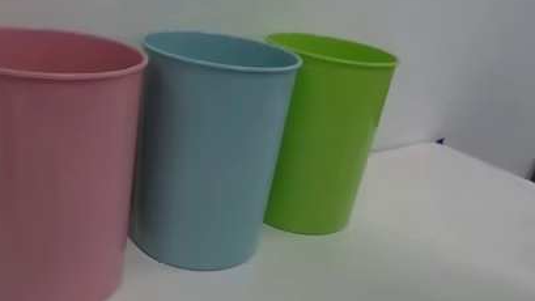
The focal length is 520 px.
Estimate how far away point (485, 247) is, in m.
0.696
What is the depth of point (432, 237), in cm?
70.9
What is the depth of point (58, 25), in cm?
50.8
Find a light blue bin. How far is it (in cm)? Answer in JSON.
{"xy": [212, 145], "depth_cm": 49.7}
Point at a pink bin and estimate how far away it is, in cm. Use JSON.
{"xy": [37, 166], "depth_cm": 39.2}
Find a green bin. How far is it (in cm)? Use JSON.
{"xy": [327, 135], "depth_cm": 60.7}
